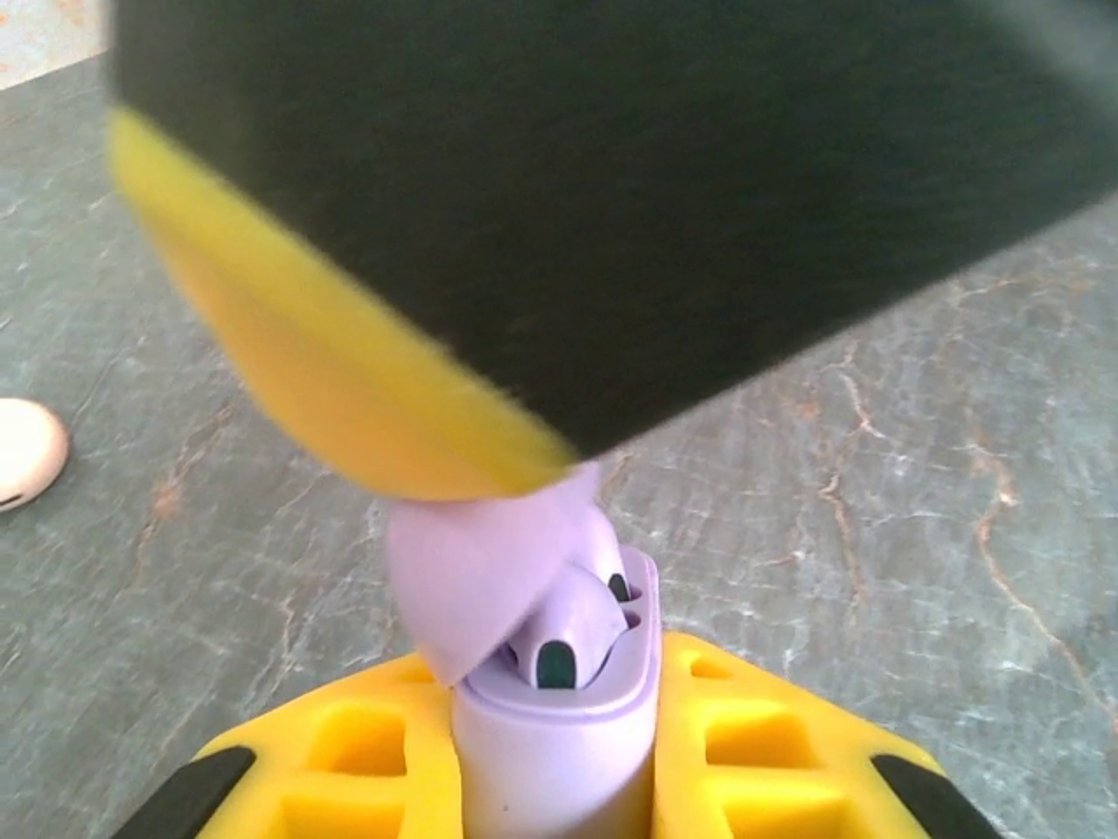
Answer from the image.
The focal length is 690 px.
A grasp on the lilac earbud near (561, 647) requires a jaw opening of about 1.2 cm.
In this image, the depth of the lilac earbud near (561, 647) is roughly 6.4 cm.
